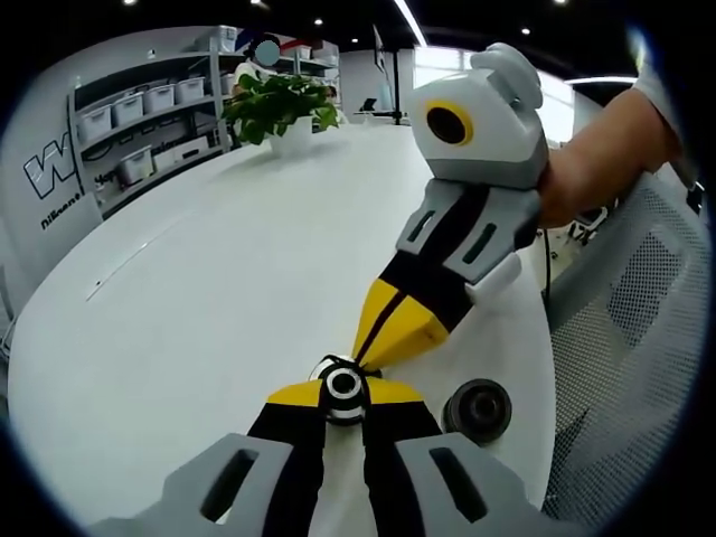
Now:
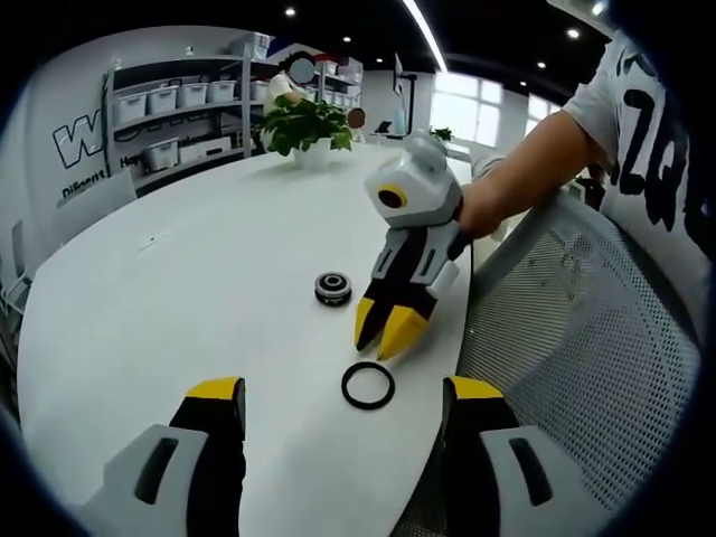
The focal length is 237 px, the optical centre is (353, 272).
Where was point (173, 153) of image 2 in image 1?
[148, 163]
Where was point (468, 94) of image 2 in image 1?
[451, 67]
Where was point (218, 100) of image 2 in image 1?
[188, 99]
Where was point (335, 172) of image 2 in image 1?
[320, 157]
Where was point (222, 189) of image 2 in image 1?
[184, 197]
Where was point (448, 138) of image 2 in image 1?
hidden
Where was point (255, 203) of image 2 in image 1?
[218, 210]
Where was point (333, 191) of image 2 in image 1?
[321, 180]
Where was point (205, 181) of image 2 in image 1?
[170, 190]
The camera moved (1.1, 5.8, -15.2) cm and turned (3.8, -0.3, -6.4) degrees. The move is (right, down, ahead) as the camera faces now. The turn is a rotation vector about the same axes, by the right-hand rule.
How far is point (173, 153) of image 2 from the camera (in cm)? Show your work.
Match in image 1: (148, 163)
Lens distortion: too large to triangulate
Depth by eye ≈ 154.8 cm
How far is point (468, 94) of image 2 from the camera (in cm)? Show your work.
Match in image 1: (451, 67)
Lens distortion: too large to triangulate
Depth by eye ≈ 362.4 cm
